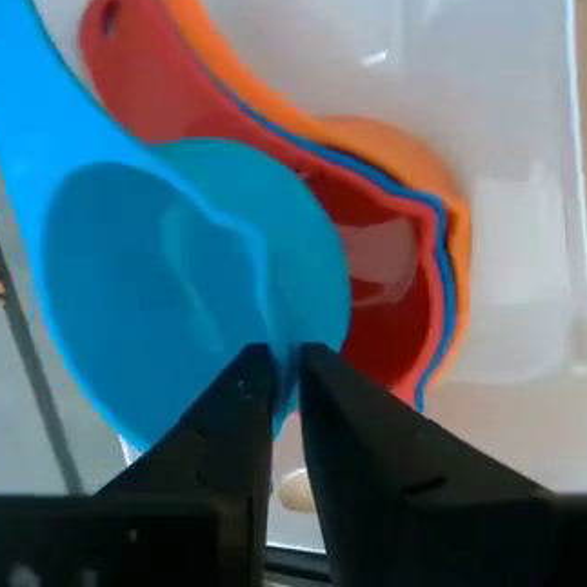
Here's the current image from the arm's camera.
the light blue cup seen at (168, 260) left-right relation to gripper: left
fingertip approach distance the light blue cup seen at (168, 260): 3 cm
